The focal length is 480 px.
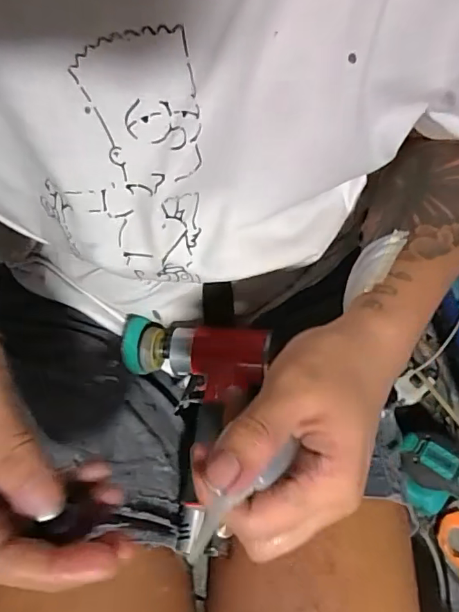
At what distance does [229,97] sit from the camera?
0.730 feet

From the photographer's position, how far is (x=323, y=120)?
0.25m

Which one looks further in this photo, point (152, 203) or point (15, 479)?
point (152, 203)

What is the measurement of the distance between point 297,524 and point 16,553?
11.3 centimetres

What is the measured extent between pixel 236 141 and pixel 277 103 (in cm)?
2.7

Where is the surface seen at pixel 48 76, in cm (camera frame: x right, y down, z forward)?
(-8.1, -10.3, 21.7)

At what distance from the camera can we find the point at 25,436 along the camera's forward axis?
8.02 inches

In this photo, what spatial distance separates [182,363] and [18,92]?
20.9cm

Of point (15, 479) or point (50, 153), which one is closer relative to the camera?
point (15, 479)

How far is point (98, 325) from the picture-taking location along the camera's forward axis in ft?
1.24

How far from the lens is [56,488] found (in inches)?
8.03

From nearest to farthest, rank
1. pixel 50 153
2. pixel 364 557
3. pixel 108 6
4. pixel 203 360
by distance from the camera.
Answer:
1. pixel 108 6
2. pixel 50 153
3. pixel 364 557
4. pixel 203 360

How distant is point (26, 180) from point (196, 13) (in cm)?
13.4

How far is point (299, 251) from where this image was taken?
1.124 ft

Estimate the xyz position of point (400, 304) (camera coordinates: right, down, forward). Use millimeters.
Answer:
(97, -1, 273)

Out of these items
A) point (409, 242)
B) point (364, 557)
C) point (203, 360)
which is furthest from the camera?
point (203, 360)

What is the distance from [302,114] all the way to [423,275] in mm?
120

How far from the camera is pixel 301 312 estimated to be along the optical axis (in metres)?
0.37

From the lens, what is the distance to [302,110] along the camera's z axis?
0.24 meters

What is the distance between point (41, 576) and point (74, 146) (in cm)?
19.1

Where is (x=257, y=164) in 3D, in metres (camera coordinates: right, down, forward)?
(0.015, -0.078, 0.266)

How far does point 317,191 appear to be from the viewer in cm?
30.8
